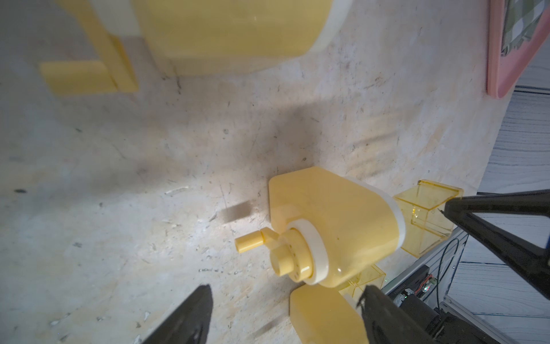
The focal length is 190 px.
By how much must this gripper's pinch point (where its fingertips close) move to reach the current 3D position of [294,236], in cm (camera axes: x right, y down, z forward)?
(0.9, -2.0, 1.2)

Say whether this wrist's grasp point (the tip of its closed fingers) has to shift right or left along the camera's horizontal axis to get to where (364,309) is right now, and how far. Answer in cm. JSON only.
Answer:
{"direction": "right", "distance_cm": 4.0}

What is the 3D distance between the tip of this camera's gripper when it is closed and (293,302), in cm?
14.0

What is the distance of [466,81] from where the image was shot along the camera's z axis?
265 millimetres

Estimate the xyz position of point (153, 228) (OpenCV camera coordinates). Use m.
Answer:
(-0.081, 0.031, 0.125)

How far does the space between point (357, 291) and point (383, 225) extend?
0.583 ft

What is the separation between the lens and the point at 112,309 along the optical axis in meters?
0.128

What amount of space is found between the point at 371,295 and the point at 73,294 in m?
0.166

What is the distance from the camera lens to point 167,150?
11.4cm

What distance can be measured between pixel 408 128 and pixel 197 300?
26.3 cm

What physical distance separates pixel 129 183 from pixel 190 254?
0.208 ft

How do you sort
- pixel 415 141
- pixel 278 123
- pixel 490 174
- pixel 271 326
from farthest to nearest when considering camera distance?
pixel 490 174, pixel 415 141, pixel 271 326, pixel 278 123

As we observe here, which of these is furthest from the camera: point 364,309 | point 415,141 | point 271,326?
point 415,141

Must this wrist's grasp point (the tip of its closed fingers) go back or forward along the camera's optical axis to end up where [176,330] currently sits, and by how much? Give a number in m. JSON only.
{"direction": "back", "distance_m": 0.031}

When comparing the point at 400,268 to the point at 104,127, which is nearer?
the point at 104,127

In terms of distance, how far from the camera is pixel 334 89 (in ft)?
0.521

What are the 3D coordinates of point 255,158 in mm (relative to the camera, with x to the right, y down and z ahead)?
(-17, -13, 144)

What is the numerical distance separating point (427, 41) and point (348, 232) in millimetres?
219

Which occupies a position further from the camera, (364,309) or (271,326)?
(271,326)

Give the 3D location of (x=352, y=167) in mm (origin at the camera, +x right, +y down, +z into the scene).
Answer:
(78, -9, 203)

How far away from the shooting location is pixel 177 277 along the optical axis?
144 millimetres

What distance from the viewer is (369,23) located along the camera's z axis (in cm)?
15.5

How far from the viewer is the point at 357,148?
7.77 inches

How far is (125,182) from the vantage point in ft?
0.357

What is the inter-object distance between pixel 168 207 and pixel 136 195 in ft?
0.061

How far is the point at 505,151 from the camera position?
0.411m

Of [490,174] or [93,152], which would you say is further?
[490,174]
